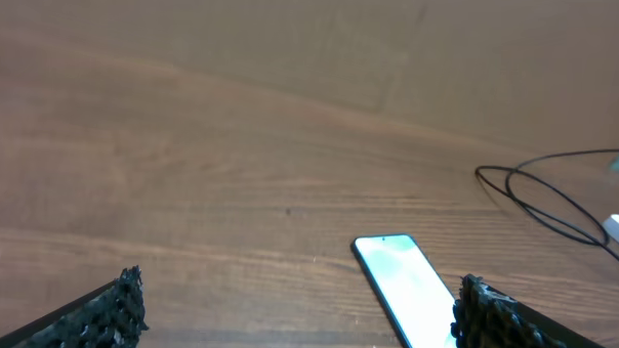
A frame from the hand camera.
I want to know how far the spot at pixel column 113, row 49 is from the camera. Around 51.7 cm
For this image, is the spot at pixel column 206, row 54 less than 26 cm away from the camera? No
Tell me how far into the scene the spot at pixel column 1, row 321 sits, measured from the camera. Around 19.0 cm
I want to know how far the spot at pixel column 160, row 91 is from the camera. Around 46.3 cm
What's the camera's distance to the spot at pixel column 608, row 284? Around 42.2 cm
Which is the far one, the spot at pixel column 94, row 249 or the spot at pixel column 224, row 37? The spot at pixel column 224, row 37
